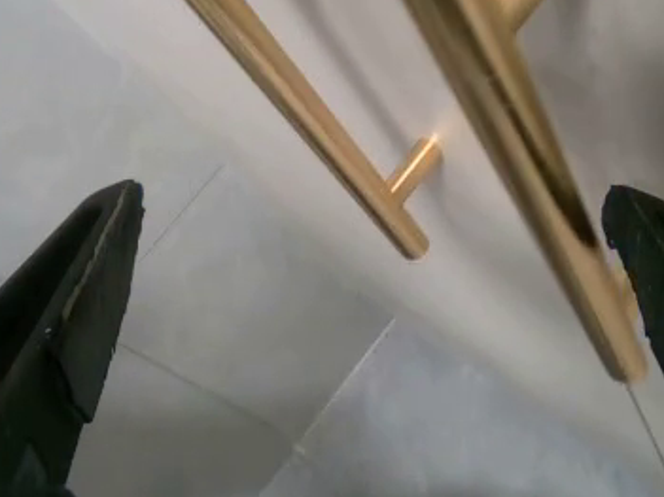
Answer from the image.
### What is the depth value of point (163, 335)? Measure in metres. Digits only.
0.642

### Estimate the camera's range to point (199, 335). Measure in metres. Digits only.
0.667

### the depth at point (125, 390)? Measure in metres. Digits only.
0.646

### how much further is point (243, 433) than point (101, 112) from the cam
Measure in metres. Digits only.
0.261

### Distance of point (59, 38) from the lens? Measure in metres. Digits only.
0.465

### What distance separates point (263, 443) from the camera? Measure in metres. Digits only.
0.796

